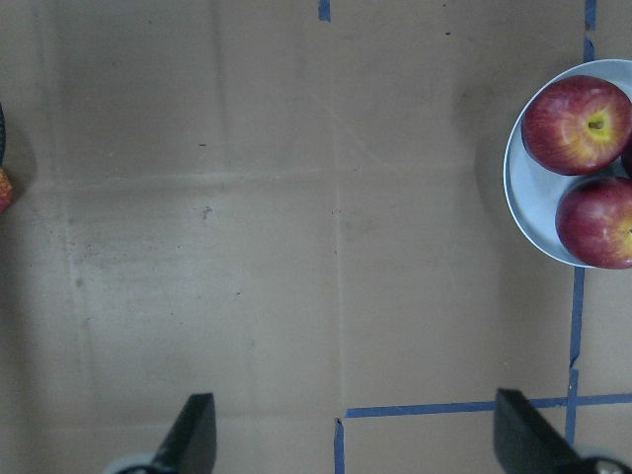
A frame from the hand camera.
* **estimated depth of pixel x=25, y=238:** 42.3cm.
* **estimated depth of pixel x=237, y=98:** 40.8cm.
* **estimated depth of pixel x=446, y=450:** 46.7cm.
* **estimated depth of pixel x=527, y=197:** 42.3cm.
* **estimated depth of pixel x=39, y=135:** 40.8cm.
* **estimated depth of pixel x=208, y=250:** 42.8cm.
